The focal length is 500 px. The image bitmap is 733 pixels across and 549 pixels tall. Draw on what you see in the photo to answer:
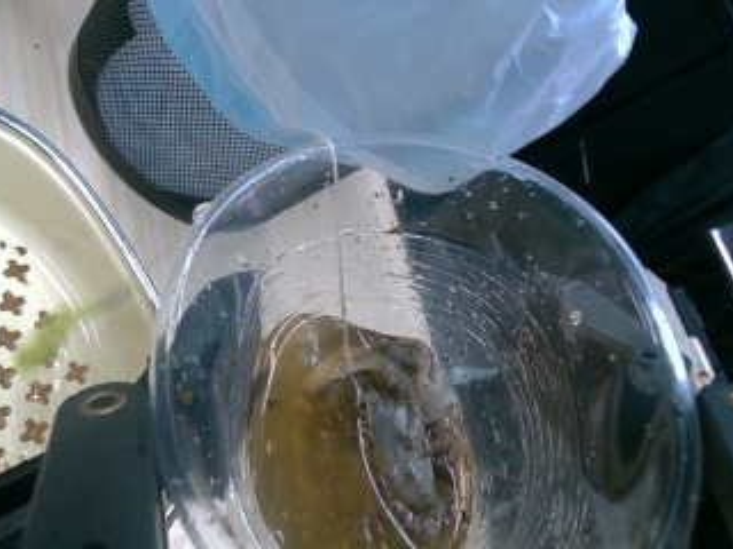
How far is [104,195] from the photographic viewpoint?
0.30 m

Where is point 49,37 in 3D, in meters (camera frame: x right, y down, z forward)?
(-0.205, -0.154, 0.312)

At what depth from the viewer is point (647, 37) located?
1443 millimetres

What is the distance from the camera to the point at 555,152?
64.77 inches

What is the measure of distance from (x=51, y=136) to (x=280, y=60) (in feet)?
0.58

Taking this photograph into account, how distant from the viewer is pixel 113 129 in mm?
301

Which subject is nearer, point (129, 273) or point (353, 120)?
point (129, 273)

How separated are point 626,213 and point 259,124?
214.6 cm

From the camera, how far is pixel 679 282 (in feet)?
6.06

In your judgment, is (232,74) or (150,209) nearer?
(232,74)

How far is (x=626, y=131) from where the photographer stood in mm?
1627

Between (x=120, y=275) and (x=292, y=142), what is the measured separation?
0.366 feet

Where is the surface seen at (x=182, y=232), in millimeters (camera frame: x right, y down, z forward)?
(-127, -29, 339)

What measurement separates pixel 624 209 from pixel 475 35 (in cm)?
214.6

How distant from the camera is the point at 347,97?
0.682 ft

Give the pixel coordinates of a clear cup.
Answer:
(422,378)

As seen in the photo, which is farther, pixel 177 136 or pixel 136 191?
pixel 136 191

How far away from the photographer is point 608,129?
1.58 m
